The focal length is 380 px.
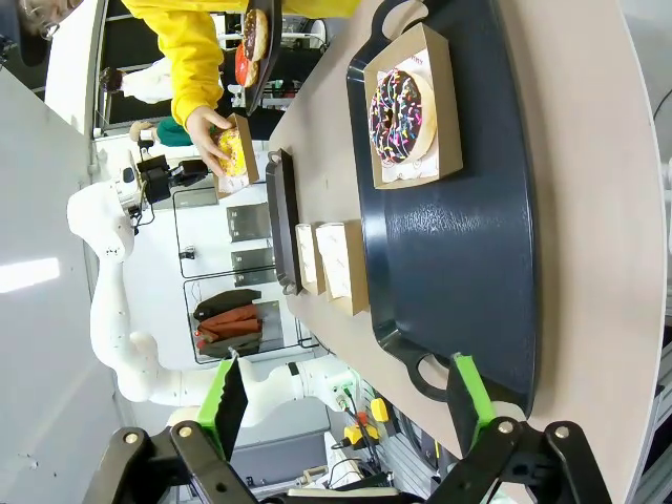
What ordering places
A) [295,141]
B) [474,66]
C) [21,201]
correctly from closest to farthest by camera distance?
[474,66]
[295,141]
[21,201]

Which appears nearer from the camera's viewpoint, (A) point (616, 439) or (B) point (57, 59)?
(A) point (616, 439)

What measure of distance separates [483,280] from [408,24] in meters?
0.278

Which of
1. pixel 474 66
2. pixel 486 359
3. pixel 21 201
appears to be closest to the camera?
pixel 474 66

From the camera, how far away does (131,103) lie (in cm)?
412.9

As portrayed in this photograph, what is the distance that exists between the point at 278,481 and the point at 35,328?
327.7 centimetres

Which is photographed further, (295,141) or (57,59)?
(57,59)

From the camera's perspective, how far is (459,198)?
33.7cm

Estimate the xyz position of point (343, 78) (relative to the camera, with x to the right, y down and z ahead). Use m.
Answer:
(0.011, -0.291, 0.562)

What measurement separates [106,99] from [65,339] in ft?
10.040

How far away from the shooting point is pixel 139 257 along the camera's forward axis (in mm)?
4142

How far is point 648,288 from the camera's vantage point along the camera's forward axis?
0.172 meters

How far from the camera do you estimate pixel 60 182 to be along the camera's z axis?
314.2 cm

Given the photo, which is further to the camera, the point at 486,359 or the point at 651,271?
the point at 486,359

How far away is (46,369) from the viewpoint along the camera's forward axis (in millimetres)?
2377

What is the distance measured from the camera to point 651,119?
0.496 feet

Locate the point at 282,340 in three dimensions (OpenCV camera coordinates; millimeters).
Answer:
(-646, 969, 4475)

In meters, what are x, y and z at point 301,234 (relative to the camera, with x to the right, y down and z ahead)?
(-0.079, -0.057, 0.855)

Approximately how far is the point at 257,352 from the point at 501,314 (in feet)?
14.274

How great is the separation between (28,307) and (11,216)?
72.9cm

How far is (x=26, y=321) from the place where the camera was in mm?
2234

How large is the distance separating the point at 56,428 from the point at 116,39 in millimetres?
4383

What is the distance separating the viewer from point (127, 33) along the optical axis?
3.670m
